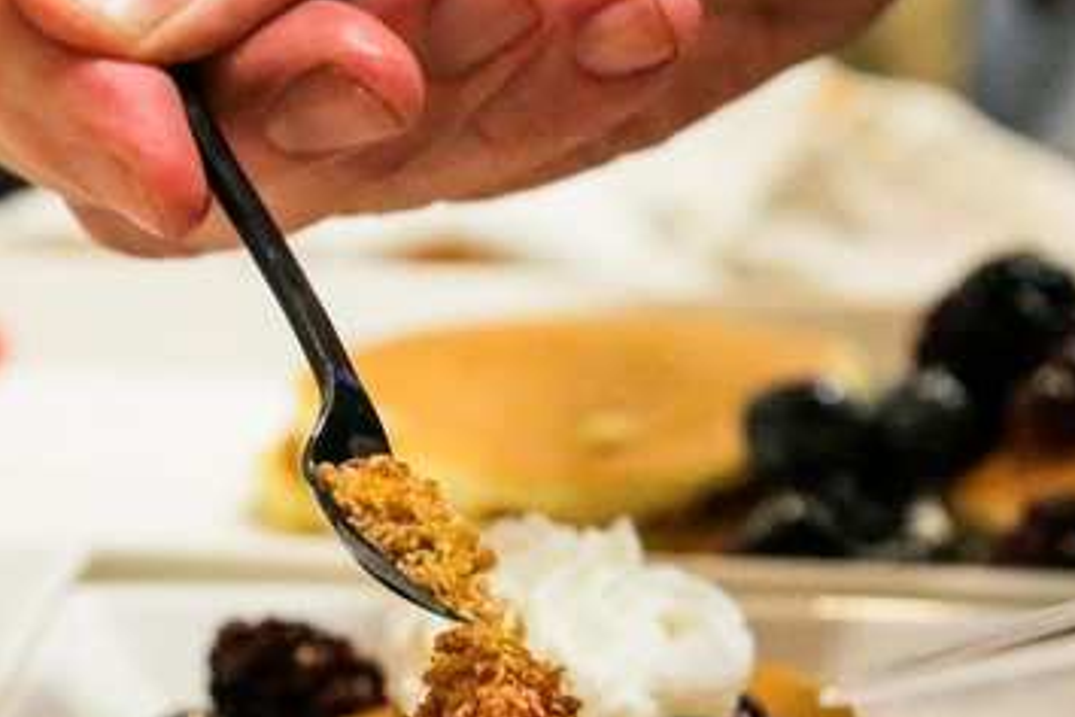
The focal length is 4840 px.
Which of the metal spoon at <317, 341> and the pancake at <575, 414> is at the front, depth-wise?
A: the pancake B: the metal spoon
B: the metal spoon
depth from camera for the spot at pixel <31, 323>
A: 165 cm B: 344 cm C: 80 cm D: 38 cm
C: 80 cm
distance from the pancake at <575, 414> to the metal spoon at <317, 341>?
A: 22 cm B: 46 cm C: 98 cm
A: 22 cm
